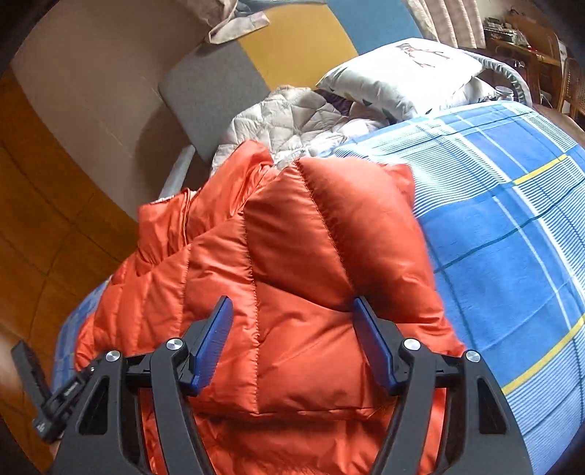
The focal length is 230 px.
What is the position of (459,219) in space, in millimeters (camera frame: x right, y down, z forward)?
(145, -22, 155)

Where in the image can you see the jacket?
(292, 263)

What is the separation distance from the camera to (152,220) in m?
0.278

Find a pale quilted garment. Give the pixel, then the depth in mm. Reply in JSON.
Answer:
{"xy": [292, 121], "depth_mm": 612}

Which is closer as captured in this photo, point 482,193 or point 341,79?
point 482,193

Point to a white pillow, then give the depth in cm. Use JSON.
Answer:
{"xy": [402, 73], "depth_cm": 38.5}

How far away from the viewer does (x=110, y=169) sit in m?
1.073

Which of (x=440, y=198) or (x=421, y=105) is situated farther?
(x=421, y=105)

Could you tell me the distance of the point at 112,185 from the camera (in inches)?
45.38

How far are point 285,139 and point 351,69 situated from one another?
0.290 meters

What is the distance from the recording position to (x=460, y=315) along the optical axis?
0.386 ft

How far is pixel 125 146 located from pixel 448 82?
1.549m

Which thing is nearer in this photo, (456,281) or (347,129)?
(456,281)

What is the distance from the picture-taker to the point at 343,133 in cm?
44.8

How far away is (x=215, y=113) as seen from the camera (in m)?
0.725

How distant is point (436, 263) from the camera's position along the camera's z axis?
0.483ft

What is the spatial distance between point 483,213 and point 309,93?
653mm

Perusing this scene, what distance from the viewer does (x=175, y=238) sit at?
0.827 ft

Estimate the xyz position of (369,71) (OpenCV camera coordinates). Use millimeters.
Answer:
(200, -443, 423)

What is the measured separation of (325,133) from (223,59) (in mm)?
519
